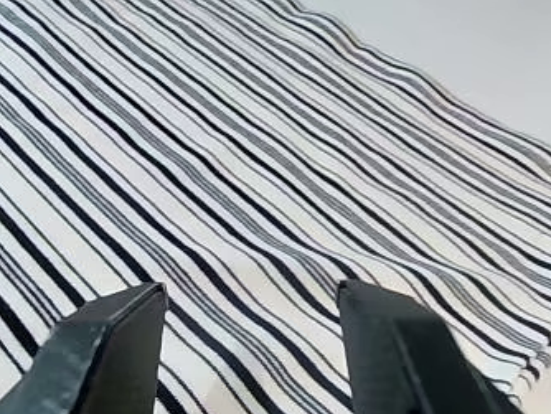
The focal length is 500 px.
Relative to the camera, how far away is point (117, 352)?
70 millimetres

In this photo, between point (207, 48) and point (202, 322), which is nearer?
point (202, 322)

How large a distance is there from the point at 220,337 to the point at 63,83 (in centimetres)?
14.8

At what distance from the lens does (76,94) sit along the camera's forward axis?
0.225 m

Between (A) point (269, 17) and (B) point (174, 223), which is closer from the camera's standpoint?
(B) point (174, 223)

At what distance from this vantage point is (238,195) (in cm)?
19.9

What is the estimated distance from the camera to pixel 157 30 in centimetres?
27.7

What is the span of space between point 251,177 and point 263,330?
7.8 centimetres

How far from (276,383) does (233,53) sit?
0.627 feet

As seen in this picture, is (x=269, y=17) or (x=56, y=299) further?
(x=269, y=17)

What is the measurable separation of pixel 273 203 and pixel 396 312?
0.127m

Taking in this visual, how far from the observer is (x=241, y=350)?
14.4 centimetres

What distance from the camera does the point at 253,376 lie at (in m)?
0.138

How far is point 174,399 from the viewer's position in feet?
0.426

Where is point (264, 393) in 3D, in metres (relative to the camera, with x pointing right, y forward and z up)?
(-0.003, 0.136, -0.053)

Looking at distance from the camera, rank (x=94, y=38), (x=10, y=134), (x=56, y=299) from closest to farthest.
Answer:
(x=56, y=299), (x=10, y=134), (x=94, y=38)

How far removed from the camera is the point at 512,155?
26.0cm

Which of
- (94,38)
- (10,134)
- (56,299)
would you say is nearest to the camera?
(56,299)

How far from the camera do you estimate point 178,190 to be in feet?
0.638

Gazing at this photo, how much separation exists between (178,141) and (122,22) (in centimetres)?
10.0

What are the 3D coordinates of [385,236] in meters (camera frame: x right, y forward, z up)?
(0.043, 0.199, -0.012)

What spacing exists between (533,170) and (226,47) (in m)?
0.168

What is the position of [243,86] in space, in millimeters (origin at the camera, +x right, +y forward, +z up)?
(-16, 256, 59)
